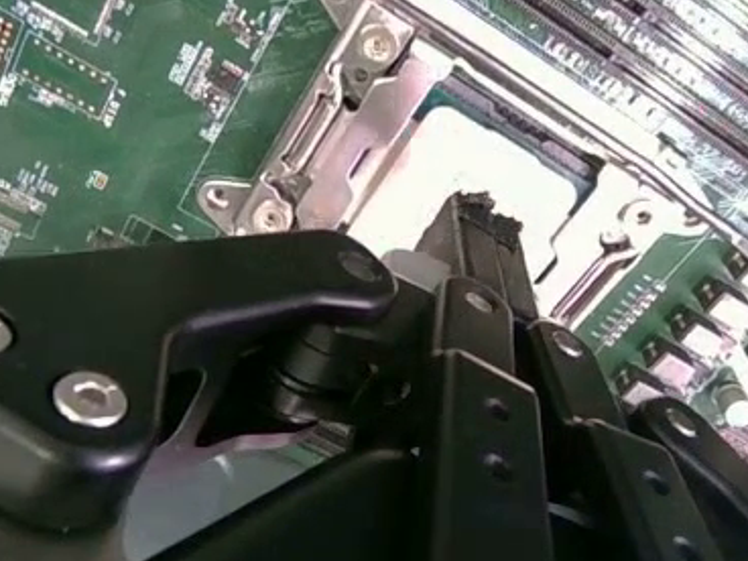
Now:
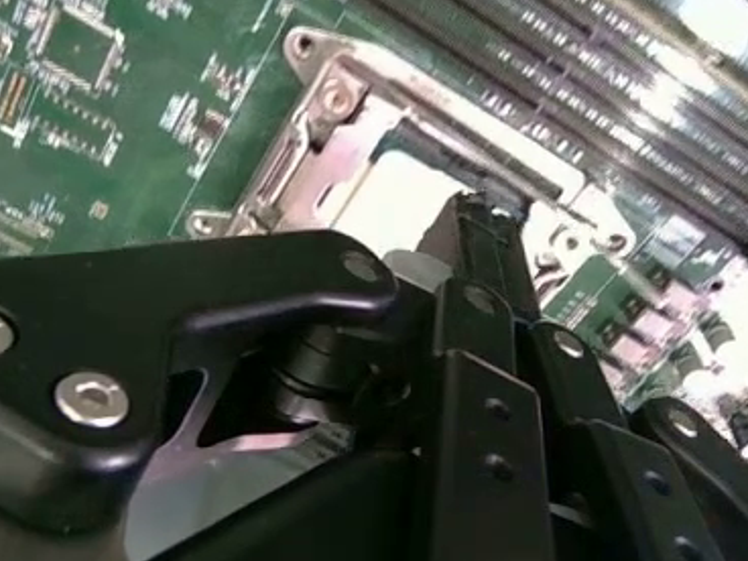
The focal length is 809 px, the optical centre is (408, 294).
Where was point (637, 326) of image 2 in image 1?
[712, 313]
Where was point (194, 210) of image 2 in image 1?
[207, 179]
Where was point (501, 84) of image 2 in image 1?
[568, 29]
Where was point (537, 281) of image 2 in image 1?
[602, 262]
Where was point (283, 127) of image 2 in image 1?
[313, 79]
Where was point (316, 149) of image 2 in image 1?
[351, 105]
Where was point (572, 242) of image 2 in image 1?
[644, 217]
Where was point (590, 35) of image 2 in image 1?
out of view
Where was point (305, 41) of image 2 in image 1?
out of view
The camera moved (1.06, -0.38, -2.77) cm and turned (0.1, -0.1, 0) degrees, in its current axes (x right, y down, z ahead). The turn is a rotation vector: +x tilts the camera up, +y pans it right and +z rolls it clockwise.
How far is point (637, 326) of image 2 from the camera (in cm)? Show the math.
Match in image 1: (712, 313)
Lens distortion: small
Corrected for the turn = (712, 313) rotated by (-0.1, 0.1, 0) degrees = (714, 314)
Shift in x = 714 − 637 = 77 px
Pixels from centre = 714 − 408 = 306 px
Depth = (focal length × move right − pixels from centre × move ahead) / shift = (809 × 1.06 − 306 × (-2.77)) / 77 = (857.54 − (-847.62)) / 77 = 1705.16 / 77 = 22.1 cm
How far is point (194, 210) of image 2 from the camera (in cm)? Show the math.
Match in image 1: (207, 179)
Lens distortion: small
Corrected for the turn = (207, 179) rotated by (-0.1, 0.1, 0) degrees = (209, 180)
Shift in y = 180 − 210 = -30 px
Pixels from centre = 180 − 294 = -114 px
Depth = (focal length × move down − pixels from centre × move ahead) / shift = (809 × (-0.38) − (-114) × (-2.77)) / (-30) = (-307.42 − 315.78) / (-30) = -623.2 / (-30) = 20.8 cm
